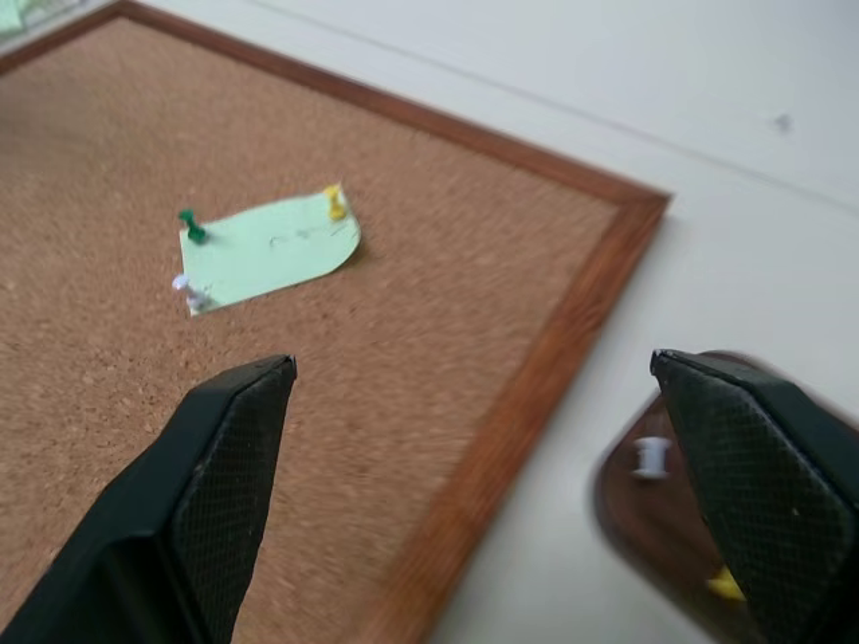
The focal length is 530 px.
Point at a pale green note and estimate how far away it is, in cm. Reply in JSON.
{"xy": [278, 244], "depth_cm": 22.9}
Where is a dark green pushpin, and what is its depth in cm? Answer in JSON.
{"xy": [195, 234], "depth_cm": 22.8}
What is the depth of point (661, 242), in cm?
23.4
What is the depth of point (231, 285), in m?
0.22
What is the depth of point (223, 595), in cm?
6.9
